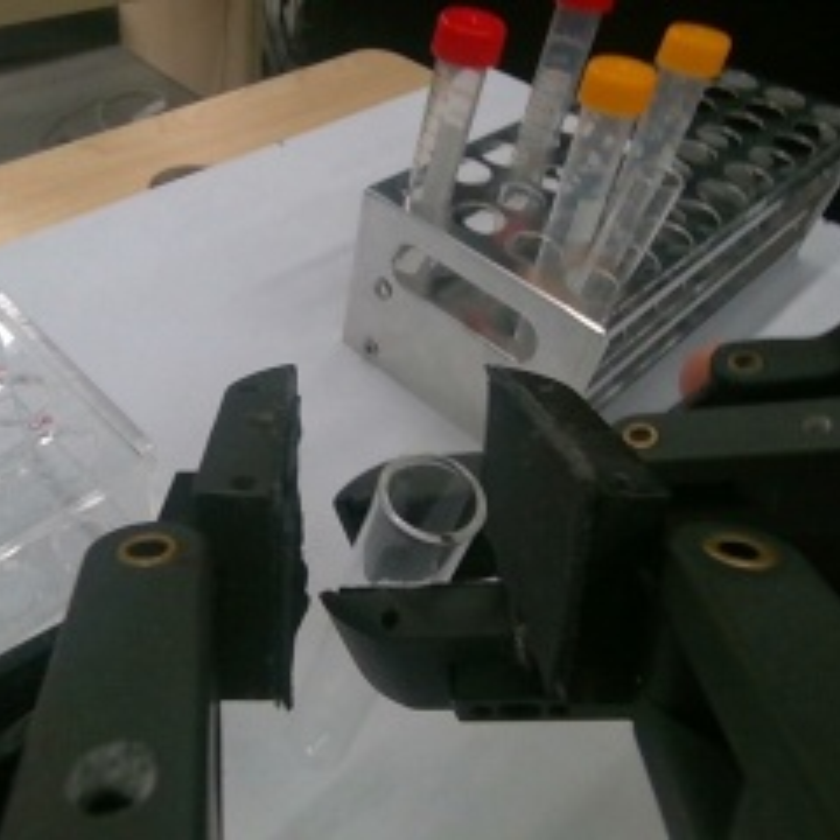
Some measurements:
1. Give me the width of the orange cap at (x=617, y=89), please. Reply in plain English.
Around 2.0cm, I'd say.
